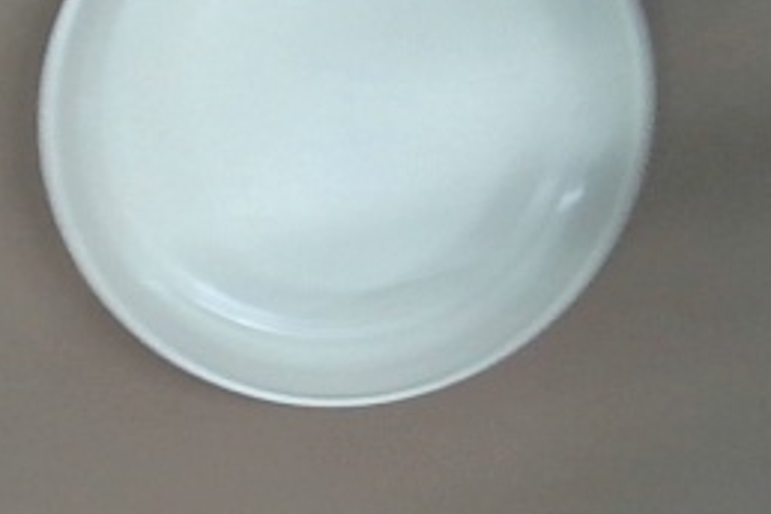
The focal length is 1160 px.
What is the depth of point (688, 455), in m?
0.45
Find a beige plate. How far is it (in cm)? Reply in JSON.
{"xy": [345, 109], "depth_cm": 39.4}
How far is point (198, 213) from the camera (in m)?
0.40
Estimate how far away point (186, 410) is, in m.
0.43
